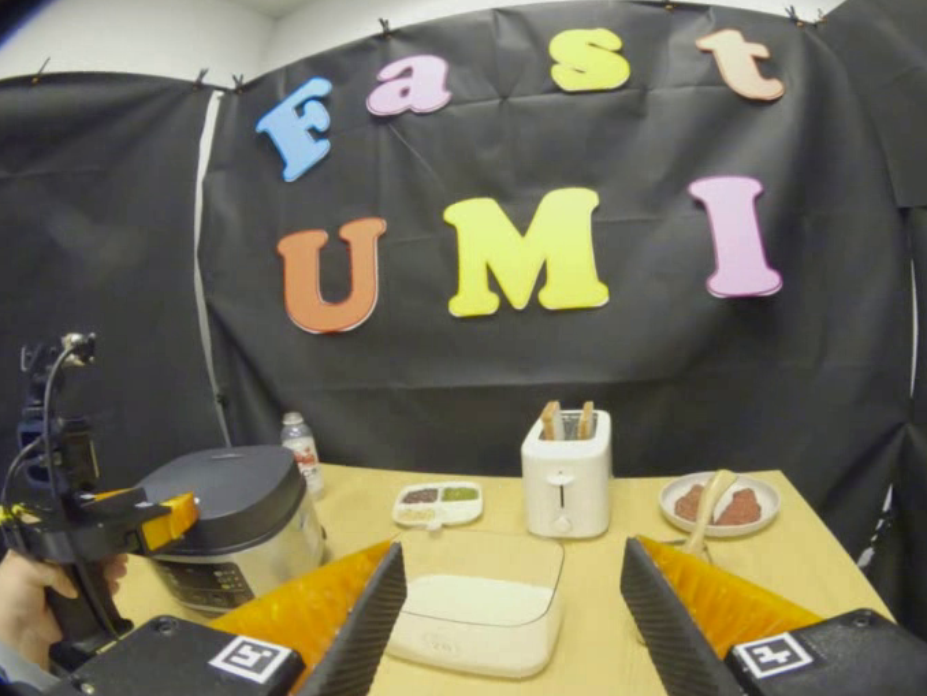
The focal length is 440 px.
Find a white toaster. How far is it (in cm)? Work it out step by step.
Position in the image: (566, 488)
Opposite edges: (521, 471), (611, 471)
Apparent size = 611 - 521 = 90 px
Real size ≈ 12.9 cm
Distance = focal length · real size / apparent size = 440 · 12.9 / 90 = 63.1 cm
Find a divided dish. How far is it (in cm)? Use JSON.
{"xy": [439, 503], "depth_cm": 75.8}
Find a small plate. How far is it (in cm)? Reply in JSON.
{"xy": [728, 512], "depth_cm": 61.1}
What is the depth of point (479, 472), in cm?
100.6
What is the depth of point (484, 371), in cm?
98.1
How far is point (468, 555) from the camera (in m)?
0.529
